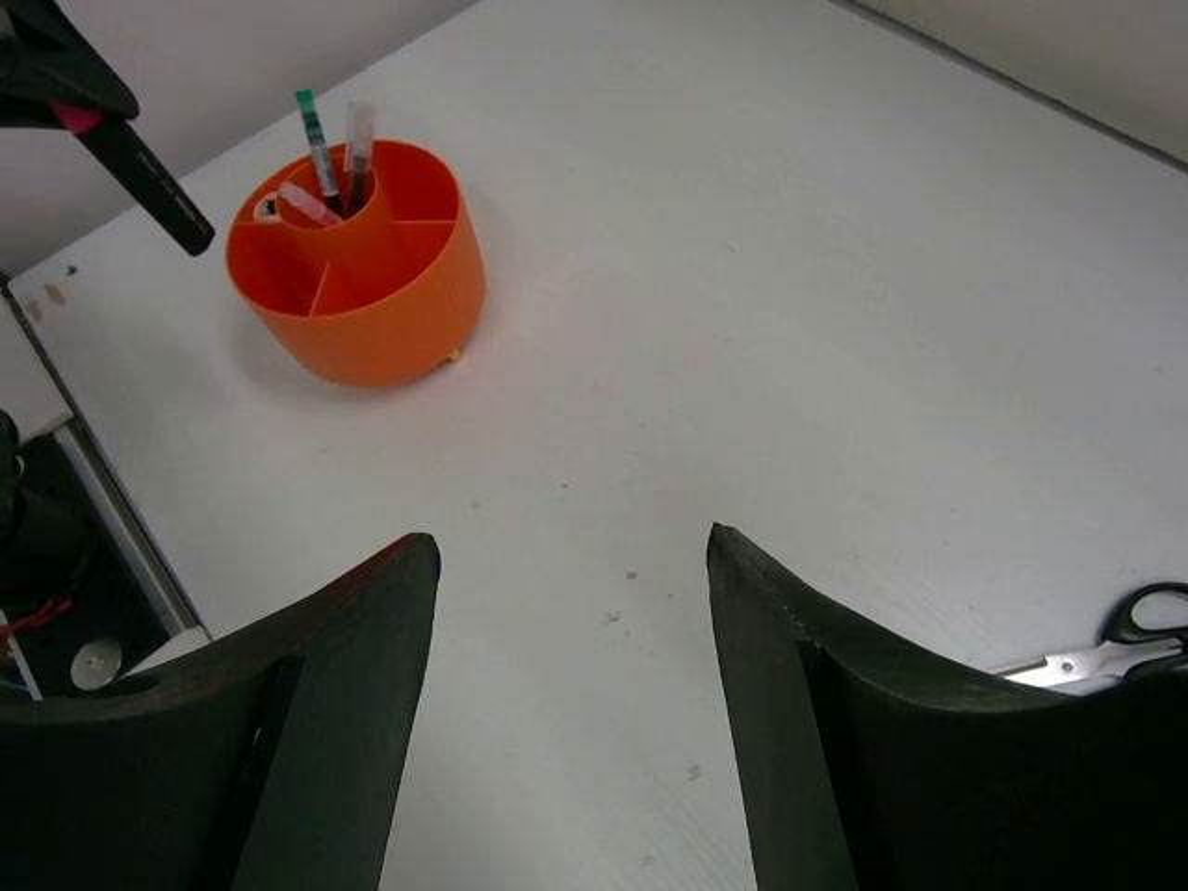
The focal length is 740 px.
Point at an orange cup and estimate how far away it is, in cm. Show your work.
Pixel: (374, 296)
Edge pixels: (250, 304), (471, 230)
Apparent size = sqrt((471 - 250)^2 + (304 - 230)^2) = 233 px
Real size: about 14.5 cm
Distance from the camera = focal length * real size / apparent size = 740 * 14.5 / 233 = 46.1 cm
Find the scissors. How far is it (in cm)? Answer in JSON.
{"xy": [1133, 650], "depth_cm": 36.8}
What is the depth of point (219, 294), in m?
0.55
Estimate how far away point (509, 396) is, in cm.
48.2
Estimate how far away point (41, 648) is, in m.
0.43
